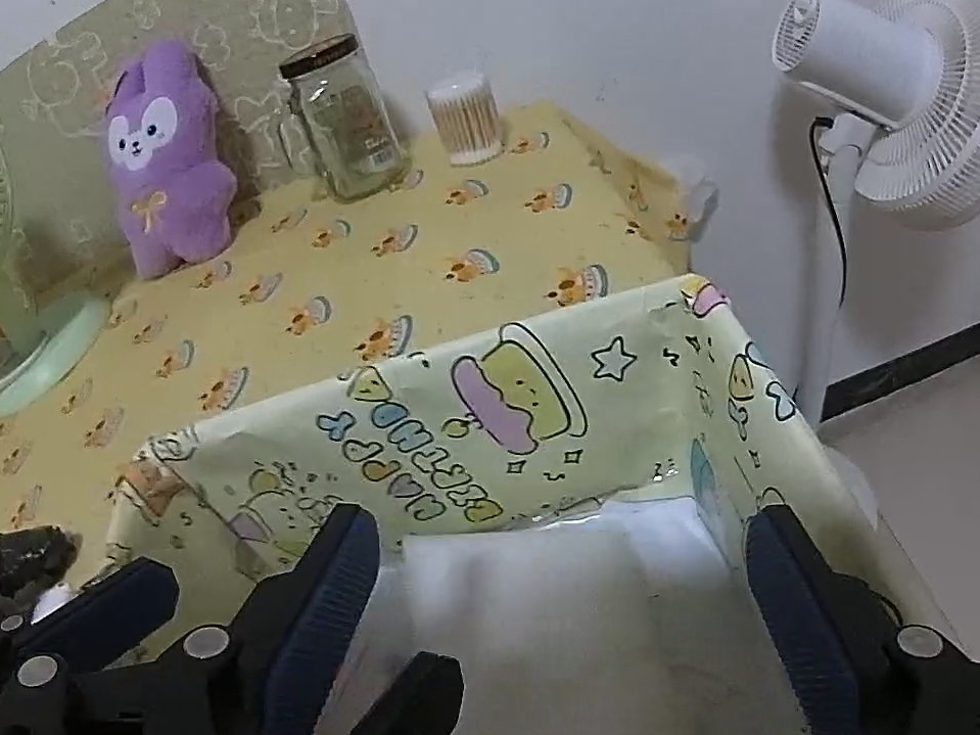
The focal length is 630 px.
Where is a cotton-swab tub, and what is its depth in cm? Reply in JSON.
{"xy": [466, 118], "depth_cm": 50.9}
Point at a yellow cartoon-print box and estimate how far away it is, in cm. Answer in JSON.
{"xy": [464, 404], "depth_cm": 18.6}
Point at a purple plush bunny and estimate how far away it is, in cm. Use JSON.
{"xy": [162, 158], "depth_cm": 47.4}
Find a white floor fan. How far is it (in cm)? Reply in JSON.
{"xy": [924, 97], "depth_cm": 49.4}
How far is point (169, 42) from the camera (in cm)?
47.4
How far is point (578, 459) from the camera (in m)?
0.206
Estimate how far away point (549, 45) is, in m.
0.600
